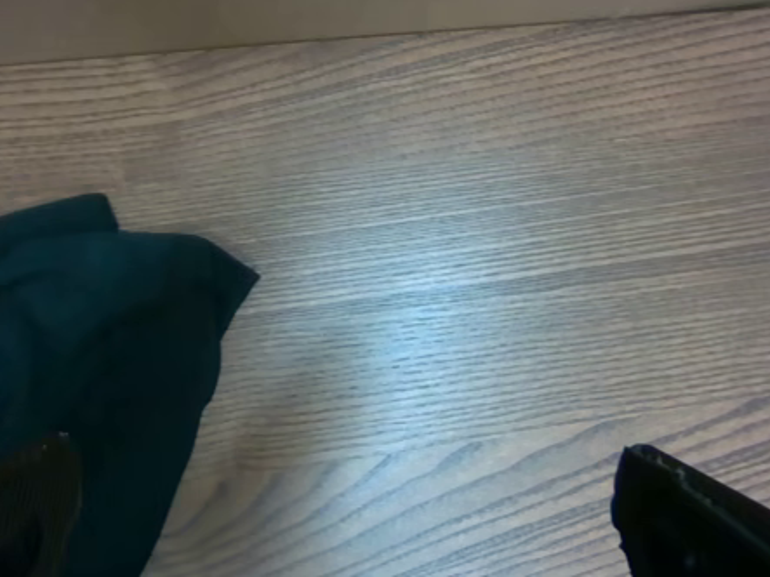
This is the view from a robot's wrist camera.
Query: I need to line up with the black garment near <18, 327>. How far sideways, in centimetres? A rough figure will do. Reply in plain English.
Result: 18 cm to the left.
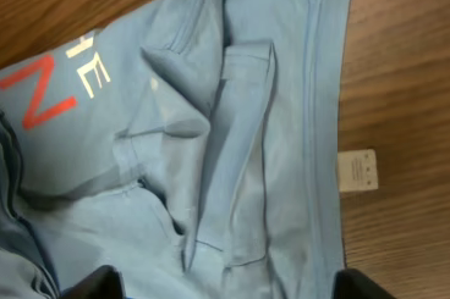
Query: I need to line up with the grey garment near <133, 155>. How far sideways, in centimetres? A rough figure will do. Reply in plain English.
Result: 7 cm to the left.
